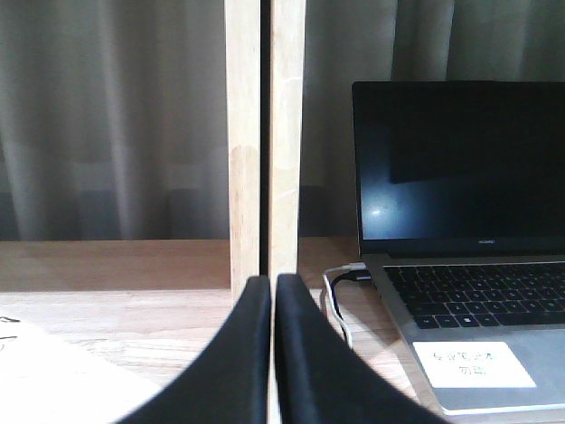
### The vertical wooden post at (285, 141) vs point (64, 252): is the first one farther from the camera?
no

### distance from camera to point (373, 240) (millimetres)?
Its depth is about 530 mm.

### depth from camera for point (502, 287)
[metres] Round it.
Somewhere near 0.47 m.

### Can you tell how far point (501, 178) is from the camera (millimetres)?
Roughly 543 mm.

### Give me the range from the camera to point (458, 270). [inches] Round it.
Depth: 20 in.

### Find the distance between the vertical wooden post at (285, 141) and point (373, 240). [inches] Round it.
They're about 12 in apart.

